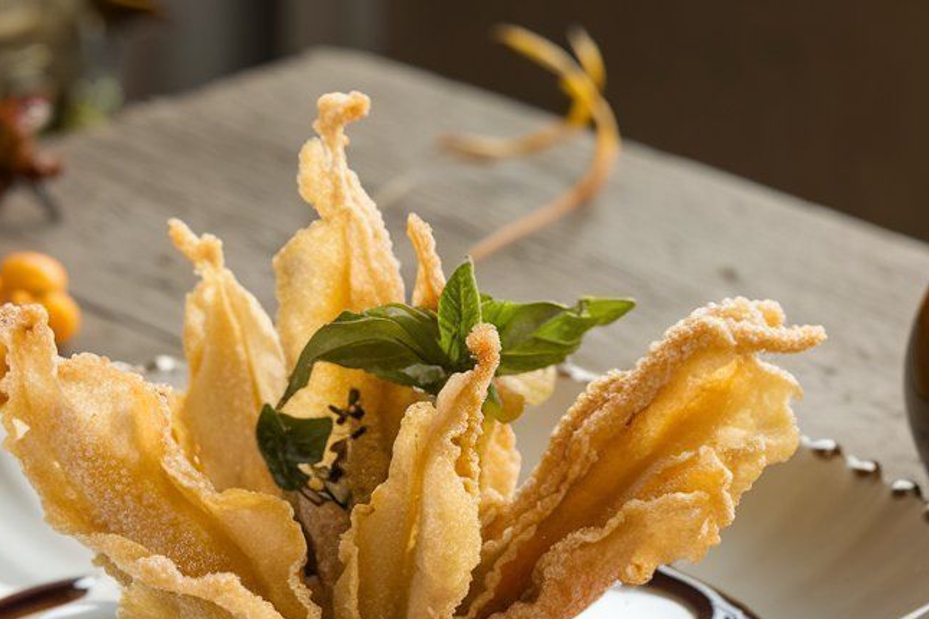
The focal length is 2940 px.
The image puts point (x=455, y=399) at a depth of 538mm.
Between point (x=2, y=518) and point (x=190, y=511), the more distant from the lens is point (x=2, y=518).
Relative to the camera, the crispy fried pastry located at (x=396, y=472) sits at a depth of 551mm.
